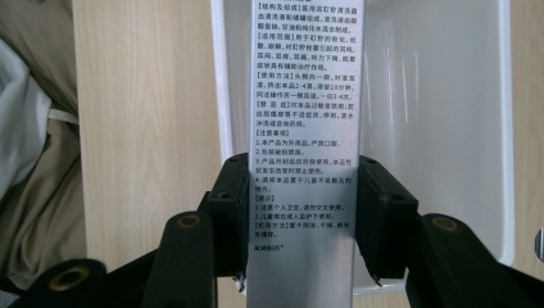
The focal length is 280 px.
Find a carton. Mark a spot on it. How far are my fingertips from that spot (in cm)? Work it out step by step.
Where the fingertips would meet: at (293, 170), depth ≈ 11.2 cm
Carton: at (306, 96), depth ≈ 8.8 cm
Forward = object depth - fingertip depth = 8.8 - 11.2 = -2.4 cm
Right of the fingertips ≈ 0.2 cm
Down from the fingertips ≈ -2.5 cm
Total distance = sqrt(forward^2 + right^2 + down^2) = sqrt((-2.4)^2 + 0.2^2 + (-2.5)^2) = 3.5 cm
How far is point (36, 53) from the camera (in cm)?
35.2
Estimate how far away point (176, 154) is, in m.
0.287
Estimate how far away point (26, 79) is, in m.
0.339
